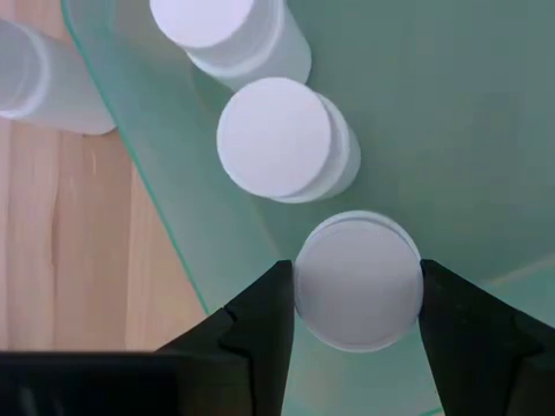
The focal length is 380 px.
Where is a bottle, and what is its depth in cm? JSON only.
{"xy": [8, 71], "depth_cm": 13.7}
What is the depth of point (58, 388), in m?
0.038
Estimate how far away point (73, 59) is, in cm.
16.3
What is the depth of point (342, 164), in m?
0.127
